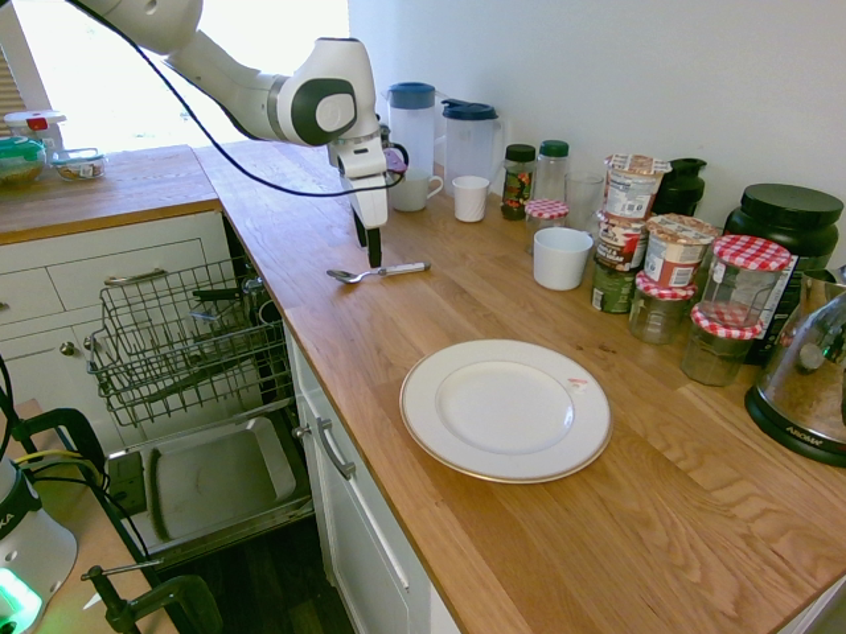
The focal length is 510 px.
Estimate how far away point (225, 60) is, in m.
0.671
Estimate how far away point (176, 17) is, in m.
0.499
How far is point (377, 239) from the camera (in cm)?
84.0
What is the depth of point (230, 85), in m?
0.690
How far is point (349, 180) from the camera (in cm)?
75.5
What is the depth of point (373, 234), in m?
0.830
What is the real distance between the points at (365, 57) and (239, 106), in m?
0.187
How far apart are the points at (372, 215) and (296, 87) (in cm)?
20.1
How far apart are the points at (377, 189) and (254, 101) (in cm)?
20.1
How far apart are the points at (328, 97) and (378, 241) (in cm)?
24.4
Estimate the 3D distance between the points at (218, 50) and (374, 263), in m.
0.376
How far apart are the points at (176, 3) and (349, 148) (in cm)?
30.2
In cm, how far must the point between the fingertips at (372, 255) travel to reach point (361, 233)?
5.0
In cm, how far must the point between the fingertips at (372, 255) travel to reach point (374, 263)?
5.0
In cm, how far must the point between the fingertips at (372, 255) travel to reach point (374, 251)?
6.3
